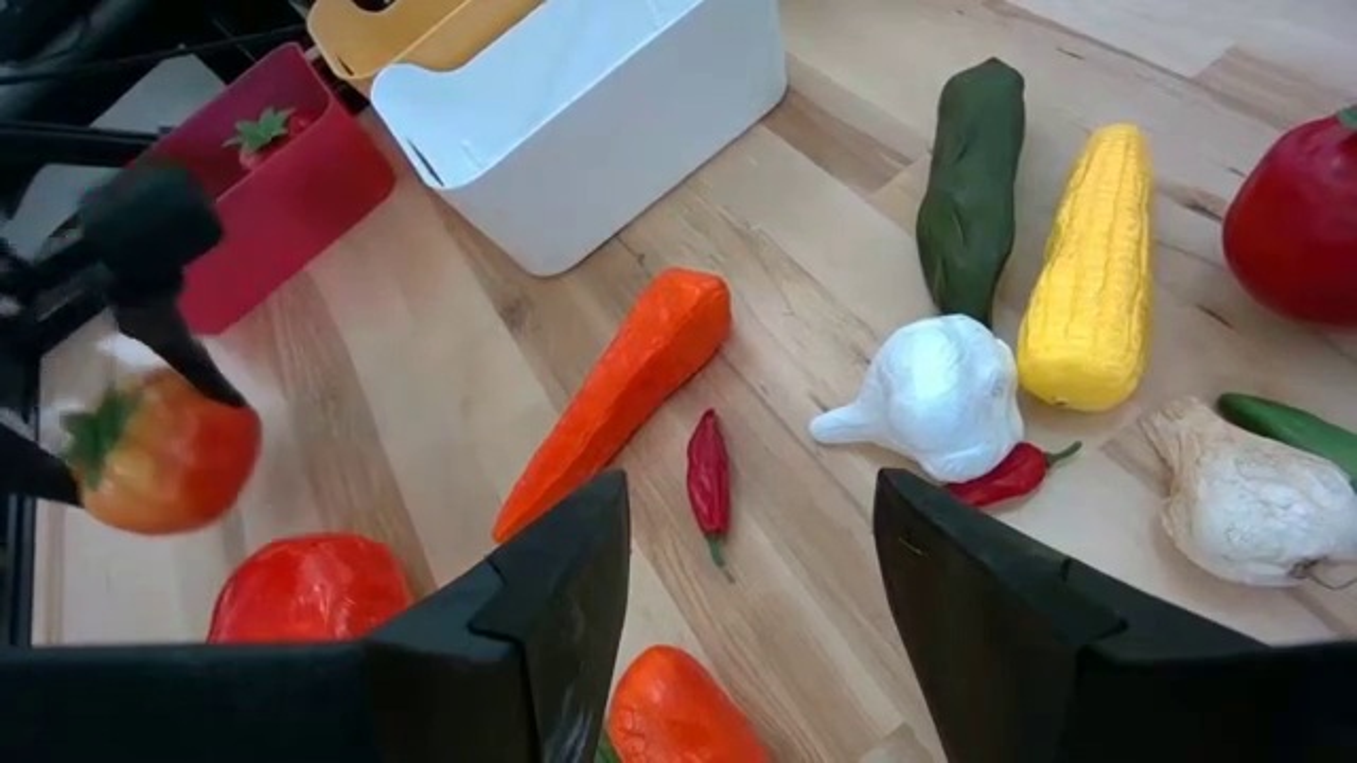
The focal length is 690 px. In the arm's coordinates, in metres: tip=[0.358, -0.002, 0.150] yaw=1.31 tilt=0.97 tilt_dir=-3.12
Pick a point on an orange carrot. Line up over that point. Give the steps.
Orange carrot: pixel (615, 393)
Where the gripper would land: (889, 666)
Offset right in the picture ≈ -0.093 m
Offset up in the picture ≈ 0.110 m
Picture right, in the arm's axes = (cos(yaw), sin(yaw)) = (cos(1.31), sin(1.31)) = (0.258, 0.966)
Picture up, in the arm's axes = (-sin(yaw), cos(yaw)) = (-0.966, 0.258)
Move = offset right · picture right + offset up · picture up = -0.093 · (0.258, 0.966) + 0.110 · (-0.966, 0.258) = (-0.130, -0.061) m
Goal = tip + move = (0.358, -0.002) + (-0.130, -0.061) = (0.228, -0.063) m
Distance to move = √((-0.130)² + (-0.061)²) = 0.144 m
Lined up before the move (within 0.02 m)? 0.144 ≥ 0.02, so no
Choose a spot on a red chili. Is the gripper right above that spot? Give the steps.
Red chili: pixel (707, 471)
Where the gripper would land: (889, 666)
Offset right in the picture ≈ -0.058 m
Offset up in the picture ≈ 0.075 m
Picture right, in the arm's axes = (cos(yaw), sin(yaw)) = (cos(1.31), sin(1.31)) = (0.258, 0.966)
Picture up, in the arm's axes = (-sin(yaw), cos(yaw)) = (-0.966, 0.258)
Move = offset right · picture right + offset up · picture up = -0.058 · (0.258, 0.966) + 0.075 · (-0.966, 0.258) = (-0.087, -0.037) m
Goal = tip + move = (0.358, -0.002) + (-0.087, -0.037) = (0.271, -0.039) m
Distance to move = √((-0.087)² + (-0.037)²) = 0.095 m
Lined up (within 0.02 m)? 0.095 ≥ 0.02, so no
